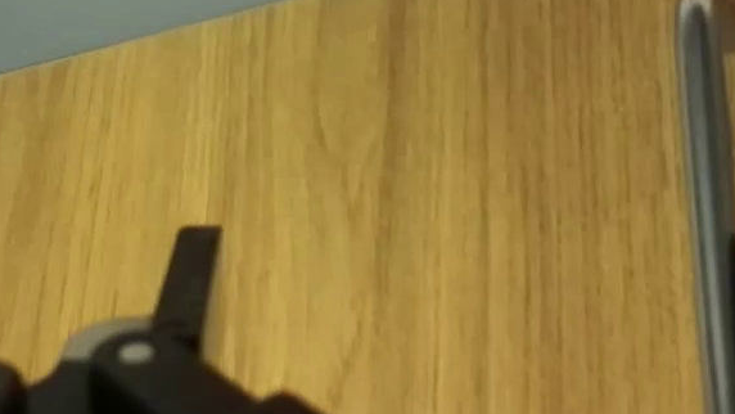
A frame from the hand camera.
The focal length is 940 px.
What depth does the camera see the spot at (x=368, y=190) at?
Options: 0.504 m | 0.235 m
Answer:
0.235 m
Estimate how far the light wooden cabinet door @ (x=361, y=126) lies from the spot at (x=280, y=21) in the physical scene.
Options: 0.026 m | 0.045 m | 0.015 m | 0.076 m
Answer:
0.045 m
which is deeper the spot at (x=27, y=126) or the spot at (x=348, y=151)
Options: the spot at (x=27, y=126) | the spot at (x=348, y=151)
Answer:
the spot at (x=27, y=126)
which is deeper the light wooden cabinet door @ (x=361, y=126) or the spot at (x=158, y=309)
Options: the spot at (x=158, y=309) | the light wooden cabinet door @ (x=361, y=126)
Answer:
the light wooden cabinet door @ (x=361, y=126)
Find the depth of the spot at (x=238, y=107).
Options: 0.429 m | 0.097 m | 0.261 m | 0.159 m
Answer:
0.261 m
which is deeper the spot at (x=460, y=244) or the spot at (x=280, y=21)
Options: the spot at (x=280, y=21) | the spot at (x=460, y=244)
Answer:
the spot at (x=280, y=21)
